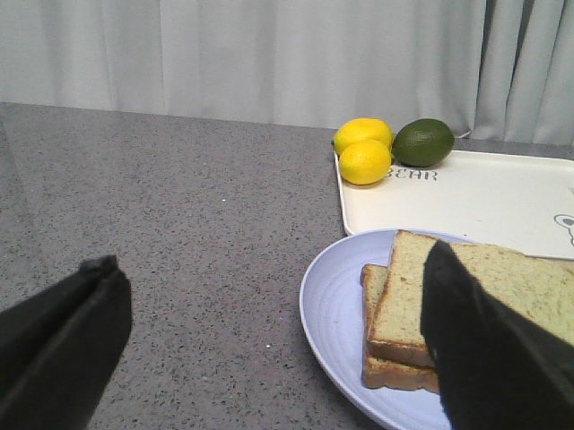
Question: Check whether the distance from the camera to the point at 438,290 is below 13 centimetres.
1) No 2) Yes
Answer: 2

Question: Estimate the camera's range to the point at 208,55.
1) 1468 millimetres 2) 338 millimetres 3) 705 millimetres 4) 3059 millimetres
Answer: 3

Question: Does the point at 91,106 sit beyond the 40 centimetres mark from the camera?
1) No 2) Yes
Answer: 2

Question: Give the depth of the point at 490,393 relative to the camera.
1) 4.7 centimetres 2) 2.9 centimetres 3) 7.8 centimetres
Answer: 3

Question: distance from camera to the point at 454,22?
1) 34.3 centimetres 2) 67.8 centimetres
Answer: 2

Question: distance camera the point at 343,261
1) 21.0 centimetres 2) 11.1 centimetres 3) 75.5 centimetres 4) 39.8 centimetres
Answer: 4

